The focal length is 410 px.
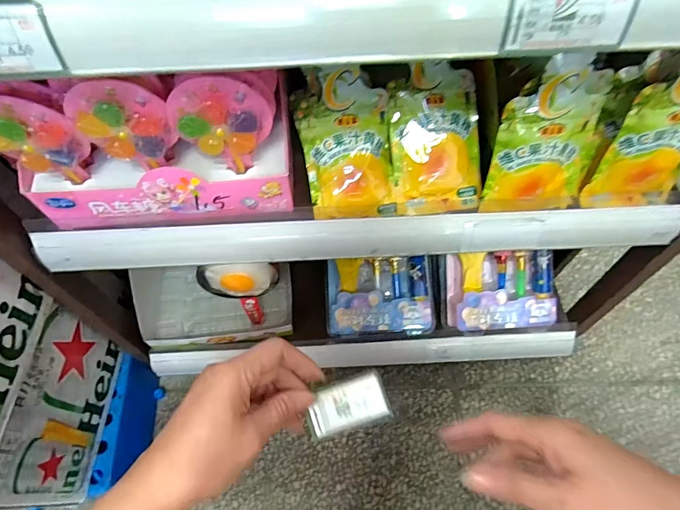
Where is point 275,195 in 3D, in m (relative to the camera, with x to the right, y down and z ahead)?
(-0.055, -0.051, 0.347)

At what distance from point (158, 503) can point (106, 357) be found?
359 mm

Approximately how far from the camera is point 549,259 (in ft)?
1.729

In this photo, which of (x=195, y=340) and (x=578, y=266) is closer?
(x=195, y=340)

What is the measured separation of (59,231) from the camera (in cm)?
36.8

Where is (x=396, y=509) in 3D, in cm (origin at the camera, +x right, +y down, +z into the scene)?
(7.7, 34.9, 55.7)

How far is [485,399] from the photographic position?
2.054 feet

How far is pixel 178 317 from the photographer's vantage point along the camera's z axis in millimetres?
582

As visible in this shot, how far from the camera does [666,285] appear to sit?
0.720 meters

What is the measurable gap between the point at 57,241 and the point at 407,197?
0.321 metres

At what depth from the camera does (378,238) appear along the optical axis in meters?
0.380

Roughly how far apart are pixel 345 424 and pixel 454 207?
20.8 cm

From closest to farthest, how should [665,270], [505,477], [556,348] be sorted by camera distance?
[505,477] < [556,348] < [665,270]

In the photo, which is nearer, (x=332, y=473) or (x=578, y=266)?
(x=332, y=473)

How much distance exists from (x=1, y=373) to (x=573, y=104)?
519 millimetres

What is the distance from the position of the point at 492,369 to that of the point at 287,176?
1.607 feet

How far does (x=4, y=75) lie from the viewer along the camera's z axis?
0.214 m

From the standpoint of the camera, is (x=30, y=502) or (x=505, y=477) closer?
(x=505, y=477)

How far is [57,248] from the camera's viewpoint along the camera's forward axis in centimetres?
37.2

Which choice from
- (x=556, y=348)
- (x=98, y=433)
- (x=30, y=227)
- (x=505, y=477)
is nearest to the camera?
(x=505, y=477)

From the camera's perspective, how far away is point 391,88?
1.128 feet

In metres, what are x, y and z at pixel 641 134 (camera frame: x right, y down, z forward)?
(0.234, -0.094, 0.315)

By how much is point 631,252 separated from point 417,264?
0.238m
